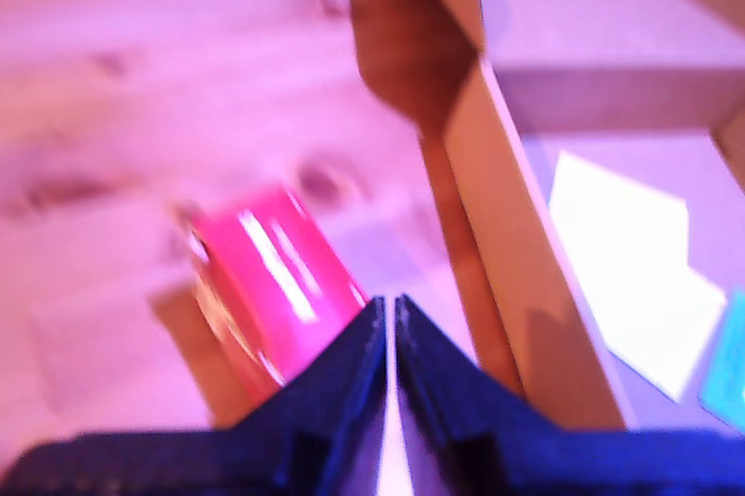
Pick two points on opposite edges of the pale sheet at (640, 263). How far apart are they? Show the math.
Physical size: about 12.6 cm
Edges: (600, 168), (689, 377)
Size in pixels = sqrt((689 - 600)^2 + (377 - 168)^2) = 227 px
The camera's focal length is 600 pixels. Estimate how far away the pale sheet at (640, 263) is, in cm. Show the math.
Depth = focal length * physical size / size in pixels = 600 * 12.6 / 227 = 33.3 cm
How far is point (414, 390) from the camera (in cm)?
9.4
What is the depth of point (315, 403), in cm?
8.3
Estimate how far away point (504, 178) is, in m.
0.278
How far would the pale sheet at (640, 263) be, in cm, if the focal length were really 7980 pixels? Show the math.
Depth = focal length * physical size / size in pixels = 7980 * 12.6 / 227 = 442.9 cm
